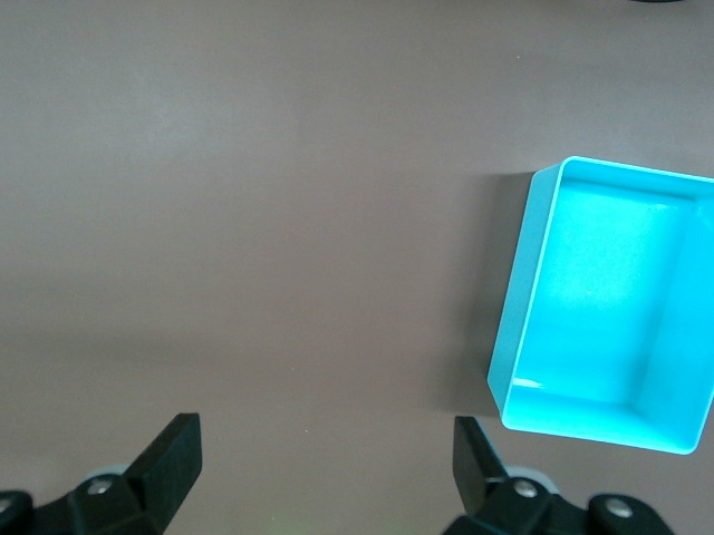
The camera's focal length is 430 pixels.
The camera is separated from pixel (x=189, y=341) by 597mm.
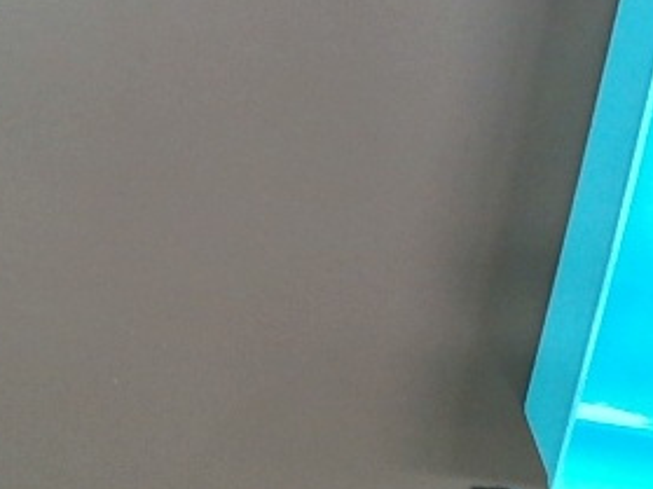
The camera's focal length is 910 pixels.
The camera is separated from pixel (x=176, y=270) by 585mm.
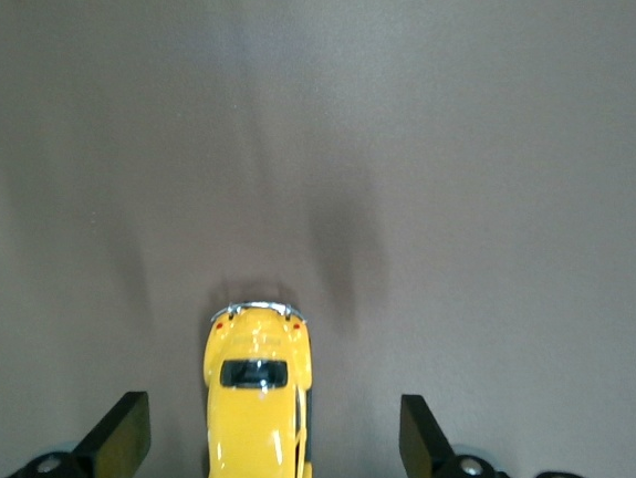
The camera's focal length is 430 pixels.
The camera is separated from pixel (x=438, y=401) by 199mm.
